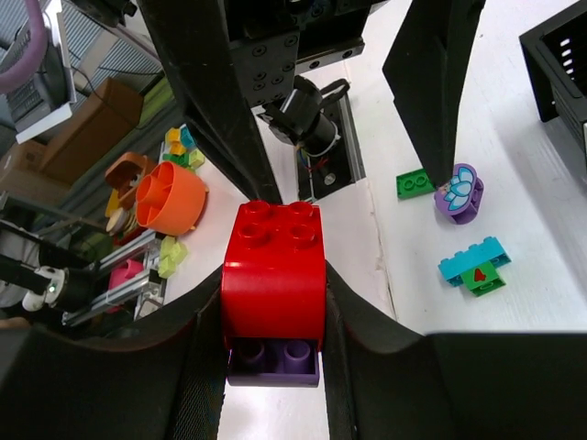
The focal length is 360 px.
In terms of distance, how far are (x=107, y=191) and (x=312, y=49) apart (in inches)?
147.71

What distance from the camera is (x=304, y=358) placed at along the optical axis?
0.114m

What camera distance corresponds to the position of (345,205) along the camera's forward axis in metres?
0.530

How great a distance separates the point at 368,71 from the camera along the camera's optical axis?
61.1 centimetres

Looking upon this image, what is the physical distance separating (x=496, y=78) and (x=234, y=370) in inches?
19.45

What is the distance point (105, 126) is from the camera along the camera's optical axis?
3.493m

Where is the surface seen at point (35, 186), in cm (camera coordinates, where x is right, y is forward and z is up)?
(-268.7, 369.2, 40.3)

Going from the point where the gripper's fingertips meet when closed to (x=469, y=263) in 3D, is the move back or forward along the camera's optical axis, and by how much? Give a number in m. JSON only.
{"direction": "forward", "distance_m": 0.214}

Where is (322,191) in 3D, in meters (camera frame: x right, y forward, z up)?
(0.045, 0.573, 0.054)

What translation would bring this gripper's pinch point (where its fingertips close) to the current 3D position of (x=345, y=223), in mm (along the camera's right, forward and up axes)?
(80, 369, 20)

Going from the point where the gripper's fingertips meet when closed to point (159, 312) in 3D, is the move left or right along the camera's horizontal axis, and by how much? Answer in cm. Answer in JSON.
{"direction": "left", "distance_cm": 2.7}

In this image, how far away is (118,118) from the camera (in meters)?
3.437

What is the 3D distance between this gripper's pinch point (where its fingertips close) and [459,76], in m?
0.116

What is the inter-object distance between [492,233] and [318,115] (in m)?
0.290

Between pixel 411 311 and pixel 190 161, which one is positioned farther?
pixel 190 161

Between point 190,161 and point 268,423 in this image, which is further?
point 190,161

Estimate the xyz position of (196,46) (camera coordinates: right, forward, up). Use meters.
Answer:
(-0.032, 0.117, 0.059)

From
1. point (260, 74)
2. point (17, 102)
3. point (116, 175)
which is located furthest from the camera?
point (116, 175)

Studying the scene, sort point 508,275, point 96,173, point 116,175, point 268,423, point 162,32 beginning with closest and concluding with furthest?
point 162,32
point 508,275
point 268,423
point 116,175
point 96,173

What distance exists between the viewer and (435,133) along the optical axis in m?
0.176

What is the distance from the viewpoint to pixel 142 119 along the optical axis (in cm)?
364.9

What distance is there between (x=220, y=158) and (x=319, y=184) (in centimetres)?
40.3

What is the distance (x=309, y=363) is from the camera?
0.116m

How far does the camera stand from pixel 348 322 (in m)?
0.083

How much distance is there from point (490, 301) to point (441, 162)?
0.827 ft

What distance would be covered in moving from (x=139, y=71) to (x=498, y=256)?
3.921 meters
